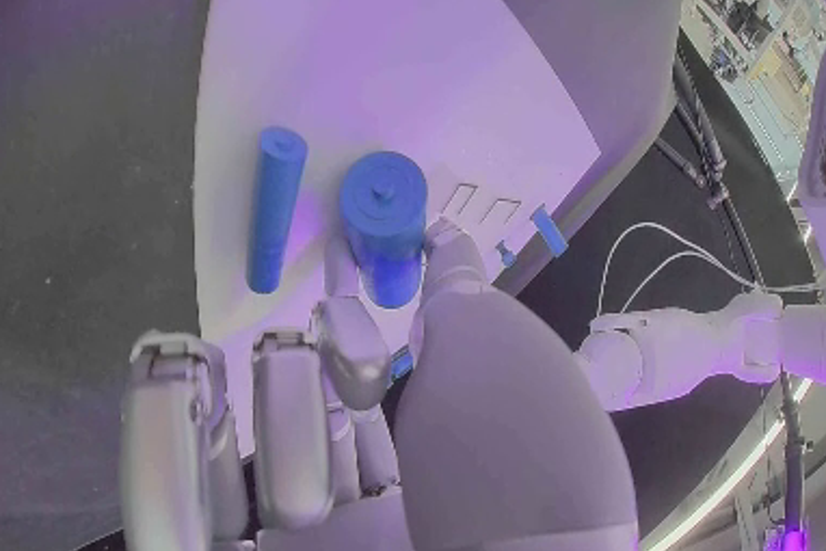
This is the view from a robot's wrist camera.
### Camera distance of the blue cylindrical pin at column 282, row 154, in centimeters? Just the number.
6.9

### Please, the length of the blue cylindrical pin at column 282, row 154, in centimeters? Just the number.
4.8

